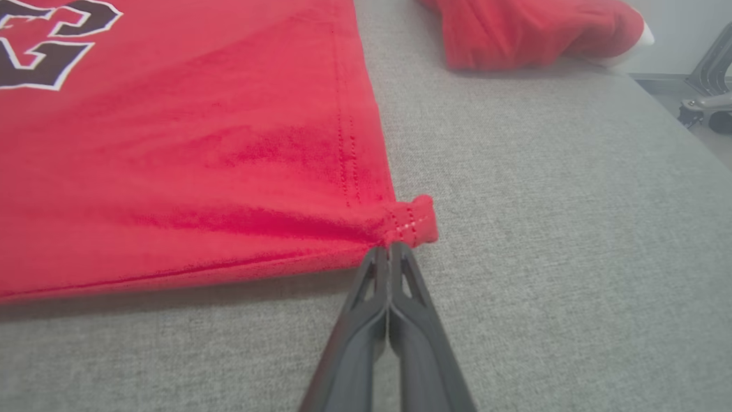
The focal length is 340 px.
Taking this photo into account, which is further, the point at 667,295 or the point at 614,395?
the point at 667,295

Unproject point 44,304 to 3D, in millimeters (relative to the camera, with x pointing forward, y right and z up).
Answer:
(104, -97, -30)

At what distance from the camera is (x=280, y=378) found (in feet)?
0.325

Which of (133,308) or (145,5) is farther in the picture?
(145,5)

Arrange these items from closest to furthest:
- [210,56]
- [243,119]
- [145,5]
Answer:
1. [243,119]
2. [210,56]
3. [145,5]

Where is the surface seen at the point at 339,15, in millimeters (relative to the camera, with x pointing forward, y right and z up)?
(219, -16, 117)

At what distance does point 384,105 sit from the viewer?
174mm

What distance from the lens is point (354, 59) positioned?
191 mm

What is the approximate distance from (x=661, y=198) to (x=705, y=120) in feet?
3.377

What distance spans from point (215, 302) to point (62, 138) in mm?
94

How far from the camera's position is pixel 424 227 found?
4.68 inches

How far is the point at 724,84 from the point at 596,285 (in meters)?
1.205

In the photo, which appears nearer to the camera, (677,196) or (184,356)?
(184,356)

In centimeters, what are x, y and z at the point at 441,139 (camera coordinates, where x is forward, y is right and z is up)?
(16.4, 3.5, 3.1)

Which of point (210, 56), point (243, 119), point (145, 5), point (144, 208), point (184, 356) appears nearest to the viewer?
point (184, 356)

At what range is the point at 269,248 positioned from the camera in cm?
11.5

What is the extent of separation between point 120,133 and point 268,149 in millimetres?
58

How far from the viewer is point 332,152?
14.5 cm

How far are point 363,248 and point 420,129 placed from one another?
0.253ft

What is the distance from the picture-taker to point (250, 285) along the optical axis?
0.114 metres

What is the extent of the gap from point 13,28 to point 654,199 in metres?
0.338

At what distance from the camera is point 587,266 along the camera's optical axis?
0.131 metres

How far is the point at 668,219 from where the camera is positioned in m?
0.150
